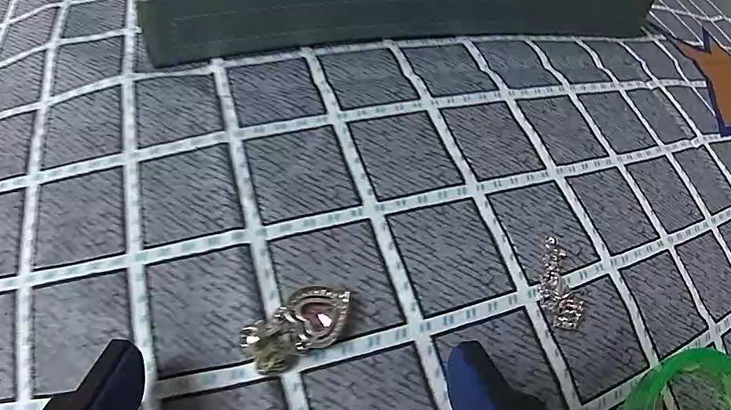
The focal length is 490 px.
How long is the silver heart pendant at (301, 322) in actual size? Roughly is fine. approximately 4 cm
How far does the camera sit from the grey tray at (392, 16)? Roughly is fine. approximately 20 cm
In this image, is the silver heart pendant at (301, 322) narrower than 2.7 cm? yes
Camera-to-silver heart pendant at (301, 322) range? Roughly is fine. approximately 14 cm
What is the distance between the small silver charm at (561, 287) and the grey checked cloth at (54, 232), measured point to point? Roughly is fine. approximately 17 cm
